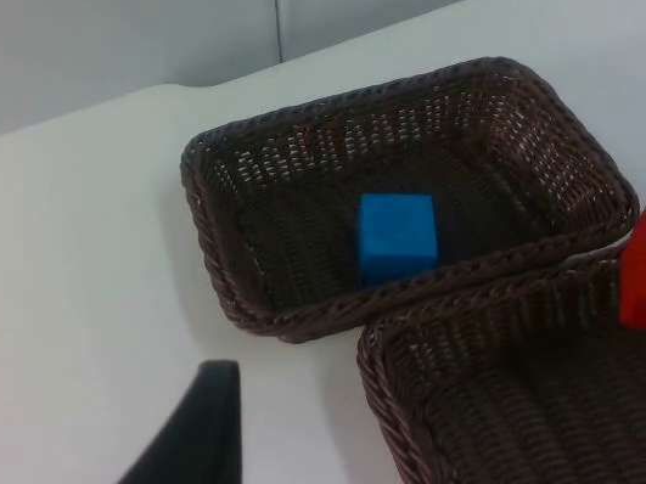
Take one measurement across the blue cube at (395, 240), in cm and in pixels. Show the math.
Real size ≈ 5.1 cm
Opposite edges: (359, 240), (436, 240)
Size in the image = 436 - 359 = 77 px
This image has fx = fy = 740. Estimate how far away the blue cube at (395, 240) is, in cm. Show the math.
Depth = focal length × real size / size in the image = 740 × 5.1 / 77 = 49.0 cm
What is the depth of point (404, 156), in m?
0.62
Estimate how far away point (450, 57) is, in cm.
72.5
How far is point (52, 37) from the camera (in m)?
0.65
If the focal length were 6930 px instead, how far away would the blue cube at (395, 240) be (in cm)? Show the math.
Depth = focal length × real size / size in the image = 6930 × 5.1 / 77 = 459.0 cm
